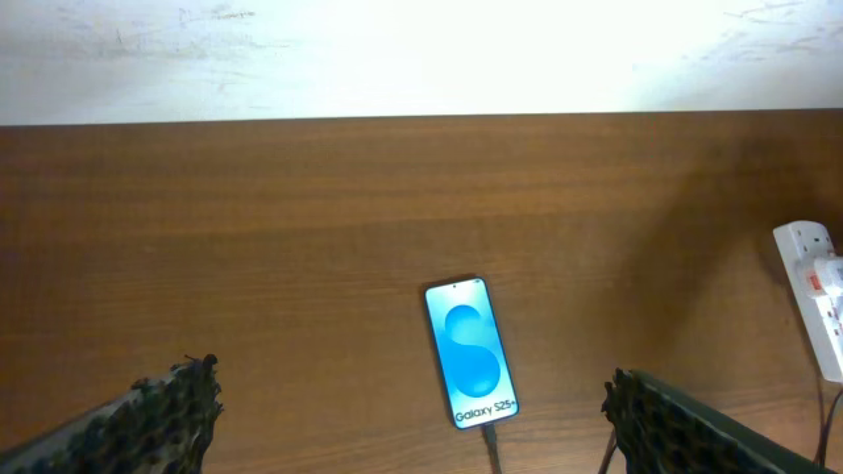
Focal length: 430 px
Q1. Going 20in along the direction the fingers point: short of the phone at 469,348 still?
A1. no

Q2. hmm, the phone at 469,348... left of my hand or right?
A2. Pretty sure it's right.

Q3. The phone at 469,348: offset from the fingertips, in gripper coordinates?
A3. Move 2.1in right, 10.0in down and 12.2in forward.

